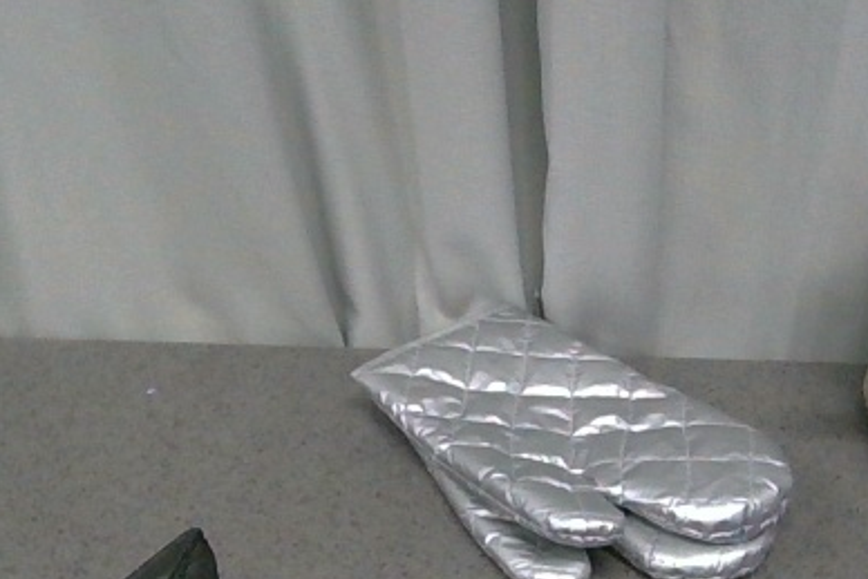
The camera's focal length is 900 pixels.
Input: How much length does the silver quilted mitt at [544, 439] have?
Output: 28.1 centimeters
